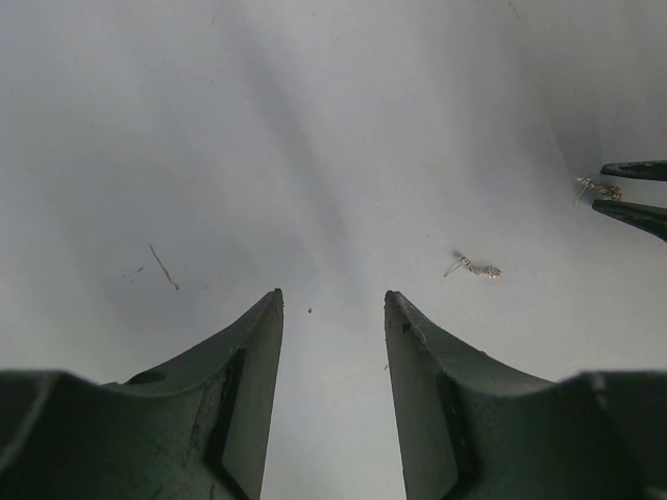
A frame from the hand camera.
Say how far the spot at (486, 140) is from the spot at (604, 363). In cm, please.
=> 14.4
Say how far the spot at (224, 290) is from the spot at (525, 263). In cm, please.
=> 15.5
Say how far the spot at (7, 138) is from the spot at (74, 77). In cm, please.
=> 4.1
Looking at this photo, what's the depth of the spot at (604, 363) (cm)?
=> 22.7
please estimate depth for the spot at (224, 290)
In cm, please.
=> 20.2
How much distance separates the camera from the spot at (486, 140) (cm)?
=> 19.8
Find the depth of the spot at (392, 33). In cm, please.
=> 18.5
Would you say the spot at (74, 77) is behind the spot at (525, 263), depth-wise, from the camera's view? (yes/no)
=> No
